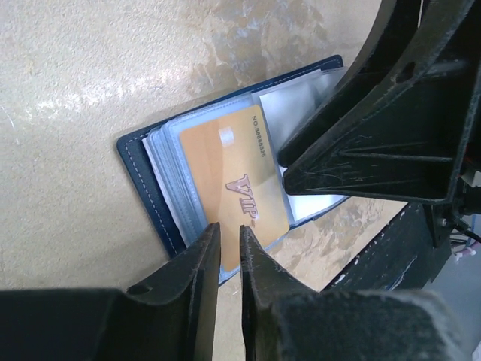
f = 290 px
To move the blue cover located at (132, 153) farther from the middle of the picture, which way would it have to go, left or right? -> left
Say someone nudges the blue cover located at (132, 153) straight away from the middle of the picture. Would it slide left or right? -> left
